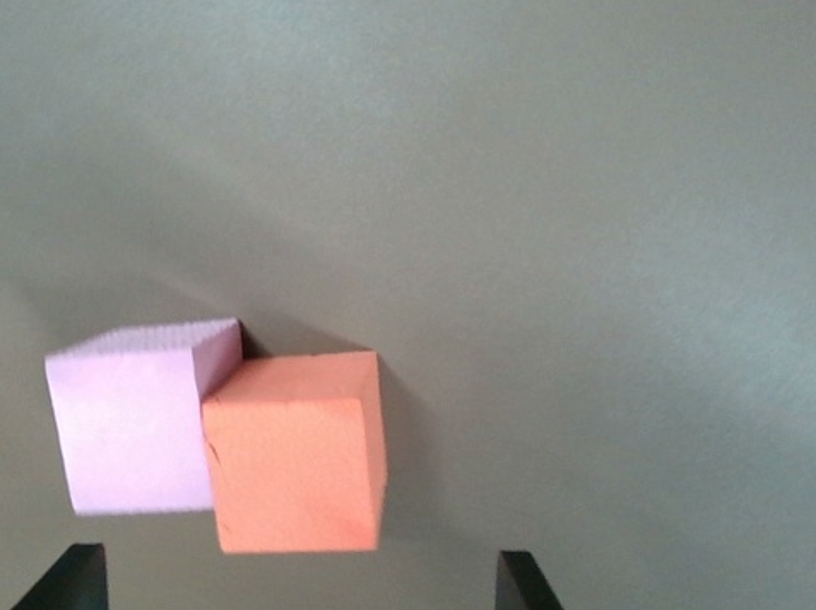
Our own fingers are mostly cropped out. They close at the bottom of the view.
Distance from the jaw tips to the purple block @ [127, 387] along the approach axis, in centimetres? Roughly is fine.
9
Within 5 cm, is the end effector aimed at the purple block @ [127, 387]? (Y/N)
N
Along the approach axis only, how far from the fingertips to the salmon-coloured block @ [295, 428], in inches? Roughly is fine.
3
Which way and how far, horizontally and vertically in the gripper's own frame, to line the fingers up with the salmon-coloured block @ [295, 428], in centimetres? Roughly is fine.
1 left, 2 up
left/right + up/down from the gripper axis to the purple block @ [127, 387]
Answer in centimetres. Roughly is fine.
7 left, 4 up
